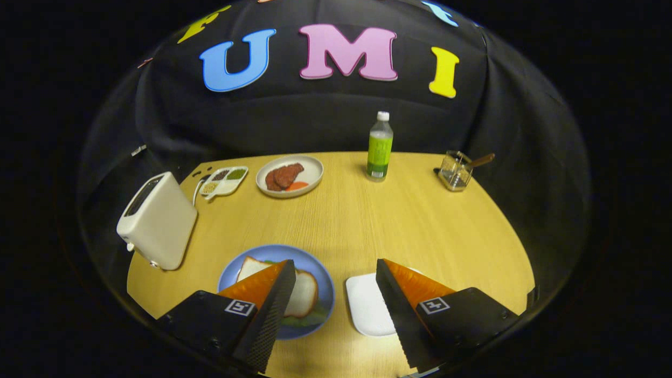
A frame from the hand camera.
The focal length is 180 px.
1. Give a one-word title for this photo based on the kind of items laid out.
Food
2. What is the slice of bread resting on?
The bread is on a round blue plate.
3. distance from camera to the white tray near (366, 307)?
about 20.1cm
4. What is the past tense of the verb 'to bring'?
The past tense of 'to bring' is 'brought'.
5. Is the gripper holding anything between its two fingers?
No, nothing visible
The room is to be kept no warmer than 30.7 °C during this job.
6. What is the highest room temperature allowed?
30.7 °C
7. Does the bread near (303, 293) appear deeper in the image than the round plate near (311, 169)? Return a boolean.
false
